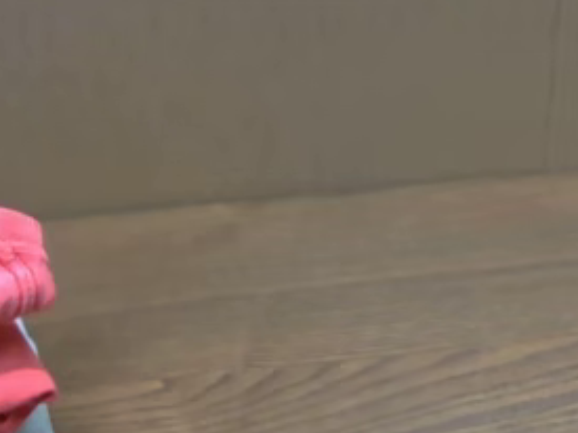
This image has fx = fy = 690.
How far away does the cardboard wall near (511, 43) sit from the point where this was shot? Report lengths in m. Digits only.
0.568
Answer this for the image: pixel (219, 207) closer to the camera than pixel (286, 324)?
No
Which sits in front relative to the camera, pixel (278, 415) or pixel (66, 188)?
pixel (278, 415)
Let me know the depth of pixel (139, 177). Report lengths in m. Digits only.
0.624
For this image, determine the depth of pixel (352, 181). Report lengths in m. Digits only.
0.622
